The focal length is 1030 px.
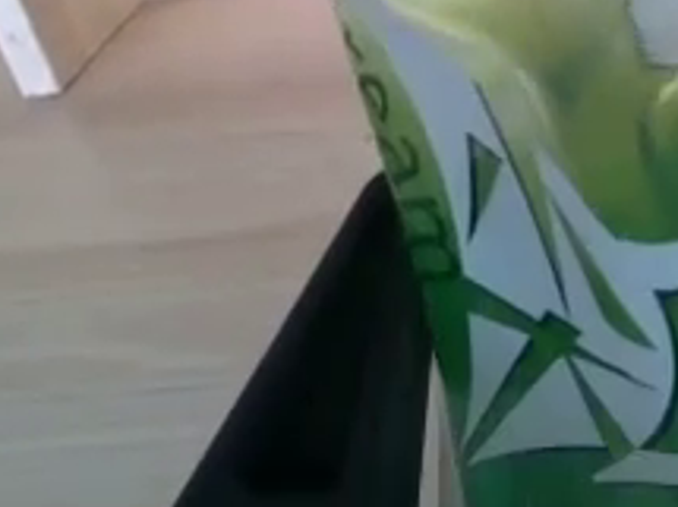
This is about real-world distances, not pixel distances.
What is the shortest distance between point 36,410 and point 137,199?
0.328 feet

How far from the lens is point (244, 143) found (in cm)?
38.3

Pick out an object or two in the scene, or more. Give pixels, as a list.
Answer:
- bottle (660, 284)

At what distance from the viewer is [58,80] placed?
47.6cm

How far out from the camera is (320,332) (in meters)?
0.094

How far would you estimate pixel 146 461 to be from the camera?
0.262 meters

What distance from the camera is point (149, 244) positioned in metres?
0.344

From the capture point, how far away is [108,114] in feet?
1.426

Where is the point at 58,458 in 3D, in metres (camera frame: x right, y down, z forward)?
(-0.065, 0.049, 0.272)

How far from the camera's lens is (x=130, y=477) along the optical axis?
259 millimetres

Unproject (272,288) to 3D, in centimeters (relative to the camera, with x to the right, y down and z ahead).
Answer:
(-1.7, 0.9, 30.4)

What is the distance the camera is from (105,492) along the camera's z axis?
25.7 cm

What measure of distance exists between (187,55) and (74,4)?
65mm

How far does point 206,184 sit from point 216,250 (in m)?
0.043

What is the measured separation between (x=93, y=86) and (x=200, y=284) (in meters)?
0.180
